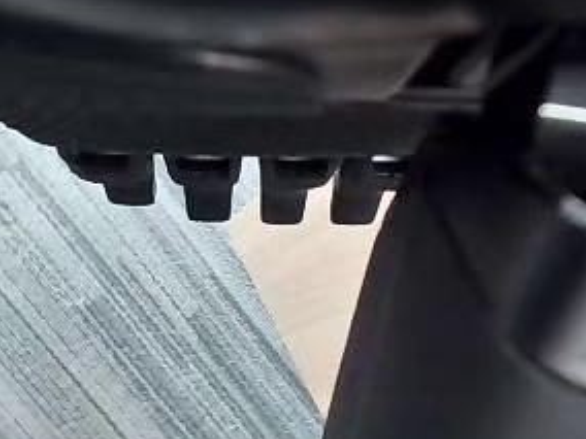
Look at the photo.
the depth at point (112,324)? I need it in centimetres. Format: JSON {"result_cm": 60}
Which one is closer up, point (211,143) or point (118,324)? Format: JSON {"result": "point (211,143)"}
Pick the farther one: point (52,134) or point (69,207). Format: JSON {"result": "point (69,207)"}
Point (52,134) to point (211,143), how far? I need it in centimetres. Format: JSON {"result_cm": 2}
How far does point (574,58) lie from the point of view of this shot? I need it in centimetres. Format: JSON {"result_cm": 5}
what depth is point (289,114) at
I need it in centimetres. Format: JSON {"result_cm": 6}
